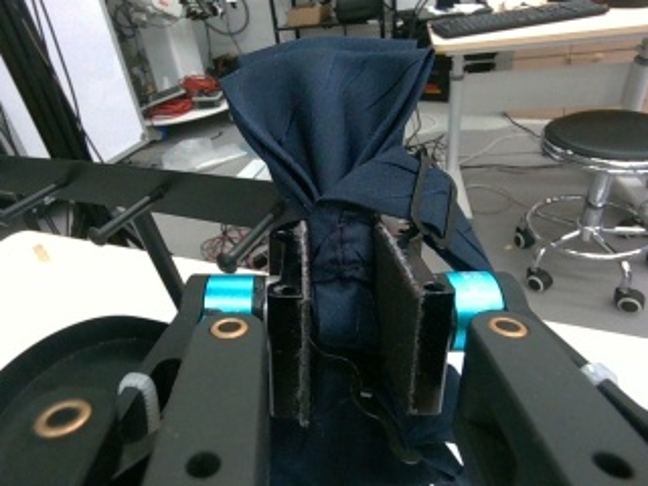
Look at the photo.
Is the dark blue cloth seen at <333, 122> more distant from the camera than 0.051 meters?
Yes.
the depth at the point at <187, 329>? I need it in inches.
3.0 inches.
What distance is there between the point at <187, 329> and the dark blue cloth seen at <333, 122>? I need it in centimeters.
6.9 centimeters.
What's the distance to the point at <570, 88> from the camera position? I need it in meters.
1.614 meters.
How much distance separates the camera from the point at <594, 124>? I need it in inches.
46.0 inches.
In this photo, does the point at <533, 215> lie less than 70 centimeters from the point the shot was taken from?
No.
